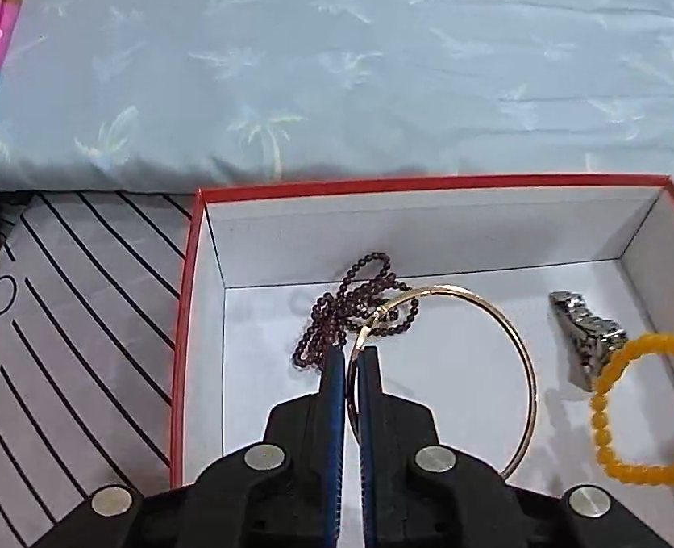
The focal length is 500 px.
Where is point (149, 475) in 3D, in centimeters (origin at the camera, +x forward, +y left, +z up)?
(17.9, 7.5, -8.2)

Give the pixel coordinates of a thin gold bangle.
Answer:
[525,377]

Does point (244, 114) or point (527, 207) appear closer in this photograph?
point (527, 207)

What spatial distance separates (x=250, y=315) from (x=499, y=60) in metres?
0.246

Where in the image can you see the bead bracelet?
(640, 460)

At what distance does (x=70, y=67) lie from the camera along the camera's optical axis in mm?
283

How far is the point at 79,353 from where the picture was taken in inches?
8.19

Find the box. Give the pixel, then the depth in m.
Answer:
(188, 320), 0.156 m

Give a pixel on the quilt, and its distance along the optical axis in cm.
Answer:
(390,29), 32.8 cm

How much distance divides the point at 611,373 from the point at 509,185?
0.093 meters

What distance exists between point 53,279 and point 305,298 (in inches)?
5.29

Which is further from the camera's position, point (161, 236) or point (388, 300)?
point (161, 236)

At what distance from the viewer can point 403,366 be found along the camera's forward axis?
0.216 metres

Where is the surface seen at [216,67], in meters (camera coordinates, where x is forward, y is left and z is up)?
(0.284, 0.076, 0.127)

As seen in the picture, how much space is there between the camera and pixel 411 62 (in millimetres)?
302

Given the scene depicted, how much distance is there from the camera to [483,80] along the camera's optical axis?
296mm

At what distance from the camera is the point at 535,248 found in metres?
0.239

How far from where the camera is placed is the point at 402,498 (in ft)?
0.247

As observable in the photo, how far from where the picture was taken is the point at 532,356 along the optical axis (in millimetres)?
220

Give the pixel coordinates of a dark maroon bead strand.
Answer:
(350,288)

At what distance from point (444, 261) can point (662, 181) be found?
122mm
